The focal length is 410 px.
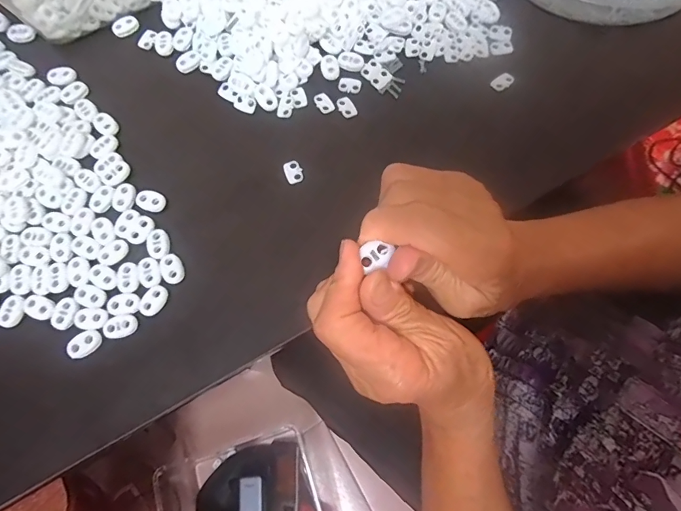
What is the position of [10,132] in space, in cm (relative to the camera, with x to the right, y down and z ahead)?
(-26.0, -9.7, 33.6)

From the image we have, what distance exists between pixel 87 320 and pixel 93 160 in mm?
129

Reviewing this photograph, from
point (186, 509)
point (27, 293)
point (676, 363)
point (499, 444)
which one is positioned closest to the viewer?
point (676, 363)

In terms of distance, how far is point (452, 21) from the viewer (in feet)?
1.162

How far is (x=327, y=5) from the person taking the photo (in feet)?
1.139

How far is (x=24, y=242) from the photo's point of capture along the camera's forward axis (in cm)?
31.5

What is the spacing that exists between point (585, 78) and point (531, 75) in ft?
0.154

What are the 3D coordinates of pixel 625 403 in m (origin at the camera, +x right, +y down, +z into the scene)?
(0.178, 0.092, 0.252)

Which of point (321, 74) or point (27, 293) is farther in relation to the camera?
point (321, 74)

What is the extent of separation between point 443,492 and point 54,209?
1.119 feet

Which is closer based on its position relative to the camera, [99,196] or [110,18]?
[99,196]

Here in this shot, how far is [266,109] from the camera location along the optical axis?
1.117 ft

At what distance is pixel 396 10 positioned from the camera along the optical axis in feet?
1.163

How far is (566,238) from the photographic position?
0.255 metres

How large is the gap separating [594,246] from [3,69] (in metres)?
0.483

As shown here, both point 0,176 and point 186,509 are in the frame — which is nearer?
point 0,176

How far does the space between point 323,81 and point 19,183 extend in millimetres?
249

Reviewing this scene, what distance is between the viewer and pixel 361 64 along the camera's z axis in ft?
1.138

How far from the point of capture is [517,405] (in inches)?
13.05

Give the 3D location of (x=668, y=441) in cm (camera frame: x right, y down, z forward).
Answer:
(18.1, 10.2, 22.1)

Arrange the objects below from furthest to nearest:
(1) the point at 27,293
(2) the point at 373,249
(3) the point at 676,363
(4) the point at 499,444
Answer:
(4) the point at 499,444 → (1) the point at 27,293 → (3) the point at 676,363 → (2) the point at 373,249

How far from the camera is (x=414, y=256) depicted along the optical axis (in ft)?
0.637

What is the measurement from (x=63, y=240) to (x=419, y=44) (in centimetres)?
32.4
